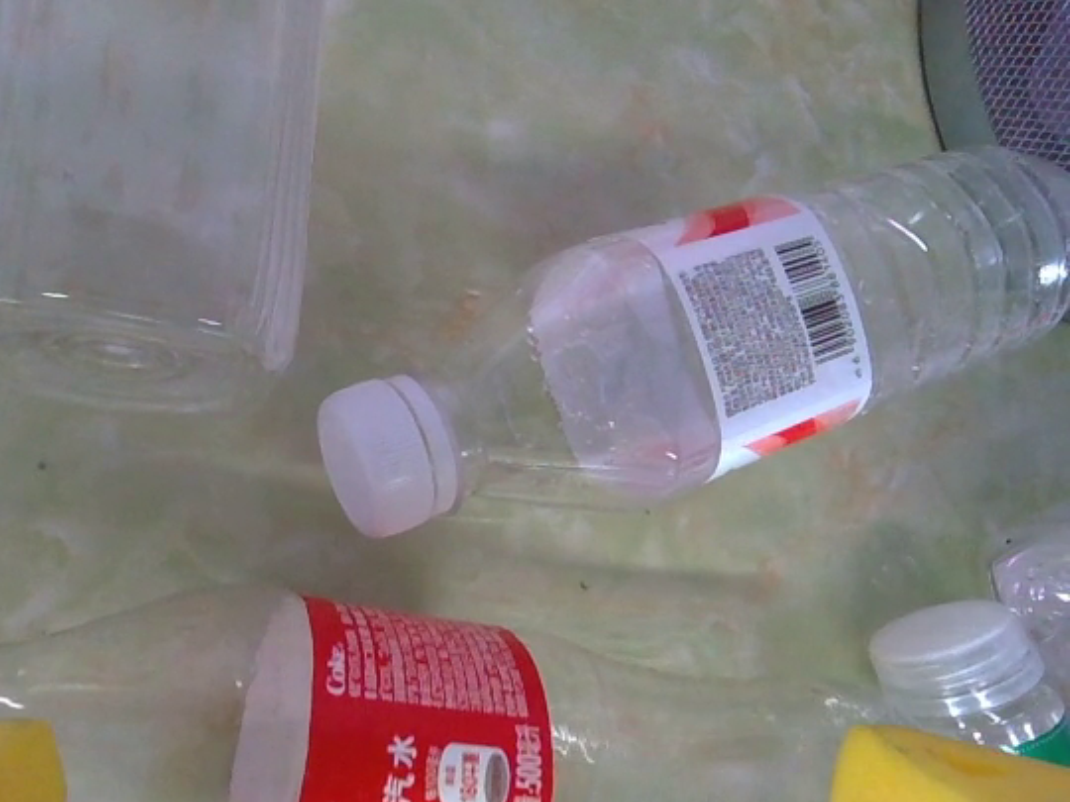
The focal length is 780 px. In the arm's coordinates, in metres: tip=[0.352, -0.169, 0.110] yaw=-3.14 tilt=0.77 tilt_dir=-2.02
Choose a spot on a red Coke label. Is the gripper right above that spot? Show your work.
Red Coke label: at (428, 773)
Going straight down, the gripper lands at: (361, 685)
Offset right in the image ~ 0.011 m
Offset up in the image ~ -0.014 m
Image right, in the arm's axes = (cos(yaw), sin(yaw)) = (cos(-3.14), sin(-3.14)) = (-1.000, -0.002)
Image up, in the arm's axes = (-sin(yaw), cos(yaw)) = (0.002, -1.000)
Move = offset right * image right + offset up * image up = 0.011 * (-1.000, -0.002) + (-0.014) * (0.002, -1.000) = (-0.011, 0.014) m
Goal = tip + move = (0.352, -0.169) + (-0.011, 0.014) = (0.341, -0.155) m
Length of the move = sqrt((-0.011)**2 + 0.014**2) = 0.018 m
Lined up (within 0.02 m)? 0.018 < 0.02, so yes
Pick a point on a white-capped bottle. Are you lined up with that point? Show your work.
White-capped bottle: at (684, 347)
Going straight down, the gripper lands at: (361, 685)
Offset right in the image ~ 0.066 m
Offset up in the image ~ 0.067 m
Image right, in the arm's axes = (cos(yaw), sin(yaw)) = (cos(-3.14), sin(-3.14)) = (-1.000, -0.002)
Image up, in the arm's axes = (-sin(yaw), cos(yaw)) = (0.002, -1.000)
Move = offset right * image right + offset up * image up = 0.066 * (-1.000, -0.002) + 0.067 * (0.002, -1.000) = (-0.066, -0.067) m
Goal = tip + move = (0.352, -0.169) + (-0.066, -0.067) = (0.286, -0.236) m
Length of the move = sqrt((-0.066)**2 + (-0.067)**2) = 0.094 m
Lined up (within 0.02 m)? 0.094 >= 0.02, so no
